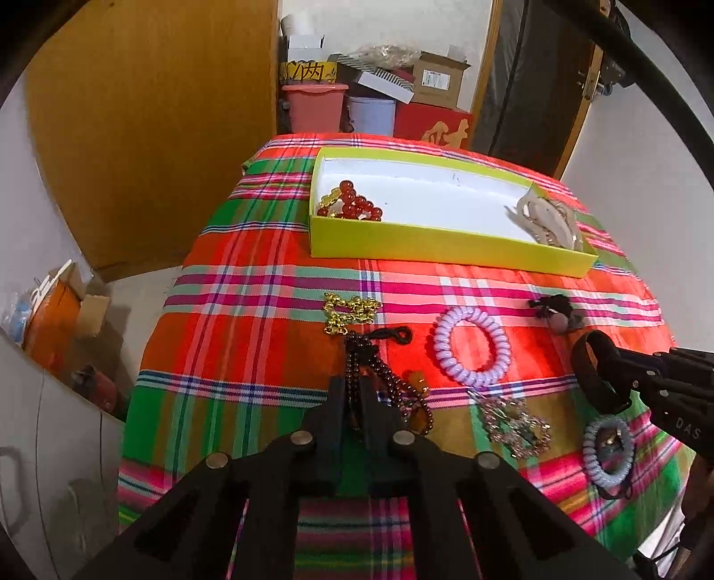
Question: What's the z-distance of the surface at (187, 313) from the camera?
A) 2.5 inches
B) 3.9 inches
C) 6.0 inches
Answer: C

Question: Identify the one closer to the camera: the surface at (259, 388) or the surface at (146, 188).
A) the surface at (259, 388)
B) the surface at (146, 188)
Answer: A

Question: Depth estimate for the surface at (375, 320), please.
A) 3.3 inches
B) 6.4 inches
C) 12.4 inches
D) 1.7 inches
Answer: B

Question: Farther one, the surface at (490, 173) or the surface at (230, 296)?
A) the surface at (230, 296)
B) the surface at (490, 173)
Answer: B

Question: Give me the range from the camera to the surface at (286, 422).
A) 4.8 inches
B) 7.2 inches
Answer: A

